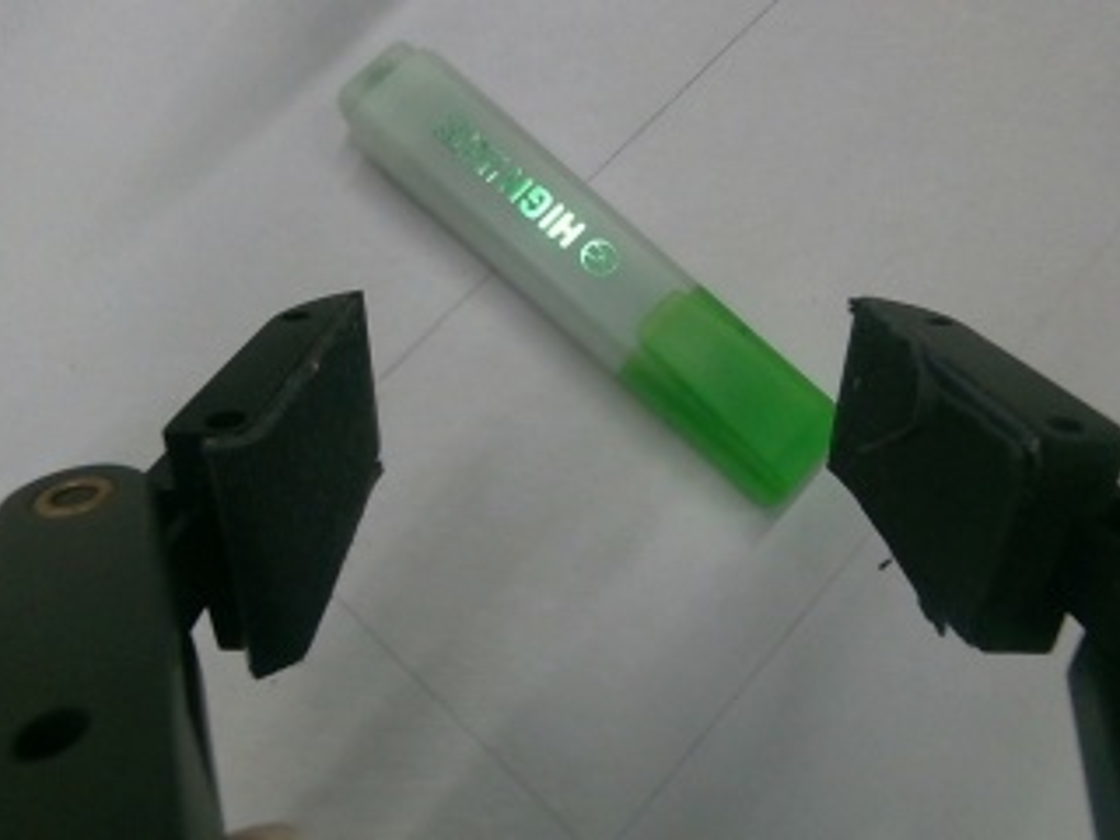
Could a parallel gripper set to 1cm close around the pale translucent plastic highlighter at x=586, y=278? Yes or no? no
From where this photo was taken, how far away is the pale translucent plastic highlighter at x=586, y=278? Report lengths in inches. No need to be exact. ~6in
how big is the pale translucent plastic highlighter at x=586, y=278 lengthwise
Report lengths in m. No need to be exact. ~0.12m
